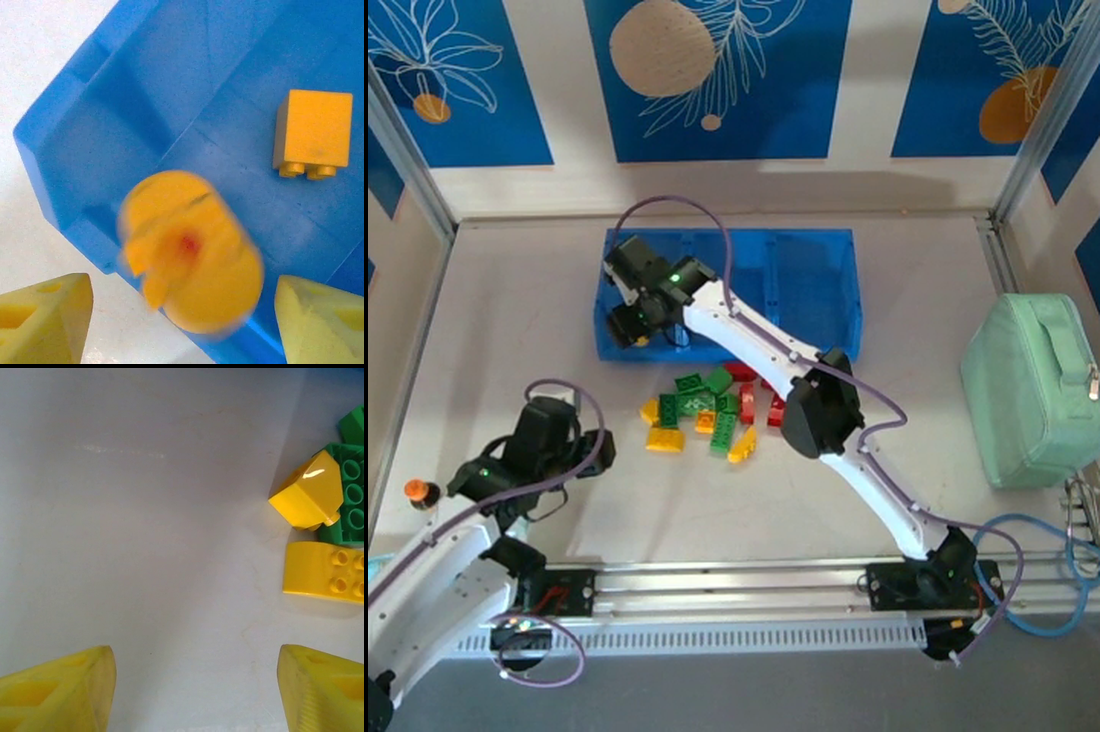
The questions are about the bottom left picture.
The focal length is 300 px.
### is the camera less than 32 cm away from the point at (291, 548)
Answer yes or no.
yes

### What distance is the point at (87, 616) from the camera at (cm)? Round it.
16

### How far is the point at (195, 454) from where the picture was taken (cm)? Round it.
18

### Compute the depth difference, the point at (356, 405) minus the yellow brick @ (331, 574). I need it in cm. Round it.
5

### So how far away from us is the point at (99, 706) in this picture (cm)? Round it.
8

### Depth of the point at (108, 463) from the viewer (cm)? Round it.
17

